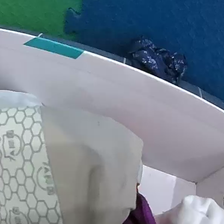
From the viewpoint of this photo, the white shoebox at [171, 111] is 16.6 cm away.
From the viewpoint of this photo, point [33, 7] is 34.6 cm away.
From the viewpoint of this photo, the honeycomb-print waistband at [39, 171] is 7.6 cm away.
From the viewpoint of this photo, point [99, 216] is 8.2 cm away.
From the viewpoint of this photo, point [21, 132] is 8.0 cm away.
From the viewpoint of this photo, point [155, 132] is 18.6 cm away.
